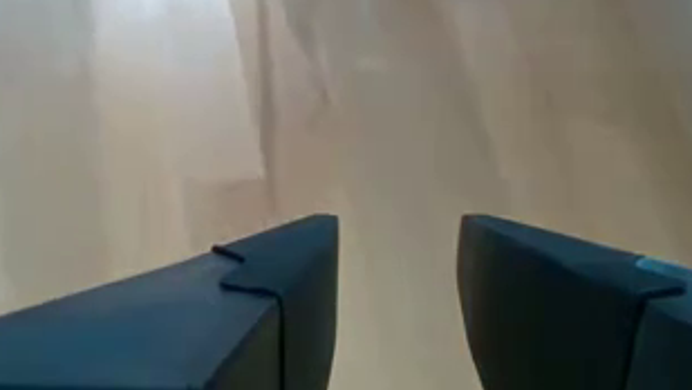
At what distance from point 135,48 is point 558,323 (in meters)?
0.409

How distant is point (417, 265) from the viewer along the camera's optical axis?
0.422 m

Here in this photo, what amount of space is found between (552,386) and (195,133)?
0.372 m

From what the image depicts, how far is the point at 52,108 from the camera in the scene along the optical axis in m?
0.416

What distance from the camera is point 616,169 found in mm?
474

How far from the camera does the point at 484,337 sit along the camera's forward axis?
0.315ft

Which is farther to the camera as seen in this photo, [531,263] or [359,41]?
[359,41]

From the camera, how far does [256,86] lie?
1.469ft

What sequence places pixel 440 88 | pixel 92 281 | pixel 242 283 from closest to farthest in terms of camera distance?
1. pixel 242 283
2. pixel 92 281
3. pixel 440 88

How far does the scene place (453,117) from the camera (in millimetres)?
466

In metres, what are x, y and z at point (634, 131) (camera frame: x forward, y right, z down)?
(0.487, 0.194, -0.043)

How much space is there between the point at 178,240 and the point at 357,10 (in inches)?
7.83

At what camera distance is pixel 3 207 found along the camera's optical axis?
389 millimetres

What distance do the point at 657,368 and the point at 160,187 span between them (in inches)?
14.69

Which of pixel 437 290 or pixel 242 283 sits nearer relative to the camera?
pixel 242 283

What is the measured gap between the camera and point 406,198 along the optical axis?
438 millimetres

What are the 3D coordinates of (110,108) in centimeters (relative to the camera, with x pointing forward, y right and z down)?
(42.3, -13.9, -5.1)

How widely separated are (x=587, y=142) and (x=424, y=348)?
0.181 meters

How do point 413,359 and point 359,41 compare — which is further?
point 359,41

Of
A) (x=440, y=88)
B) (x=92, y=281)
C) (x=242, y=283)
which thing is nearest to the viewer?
(x=242, y=283)

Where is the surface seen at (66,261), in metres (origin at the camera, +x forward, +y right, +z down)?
(0.385, -0.148, 0.034)

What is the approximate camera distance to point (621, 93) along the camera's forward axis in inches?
19.61

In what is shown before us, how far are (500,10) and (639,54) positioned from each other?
0.346ft
